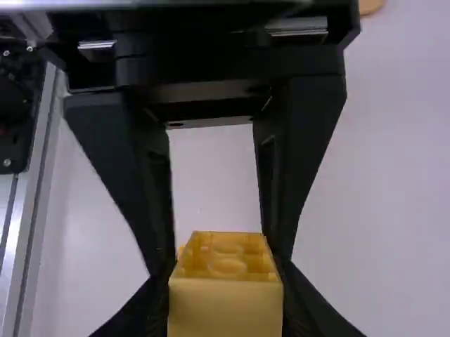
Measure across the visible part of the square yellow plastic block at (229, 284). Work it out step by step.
True size ≈ 3.1 cm
Endpoints: (169, 284), (282, 284)
Size in pixels = 282 − 169 = 113 px
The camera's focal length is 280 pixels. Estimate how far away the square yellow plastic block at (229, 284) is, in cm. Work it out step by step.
Depth = focal length × true size ÷ size in pixels = 280 × 3.1 ÷ 113 = 7.7 cm
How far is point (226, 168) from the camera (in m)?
0.365
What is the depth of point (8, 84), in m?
0.371
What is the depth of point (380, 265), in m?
0.305
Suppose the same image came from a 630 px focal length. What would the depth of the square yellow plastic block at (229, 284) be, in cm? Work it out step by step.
Depth = focal length × true size ÷ size in pixels = 630 × 3.1 ÷ 113 = 17.3 cm
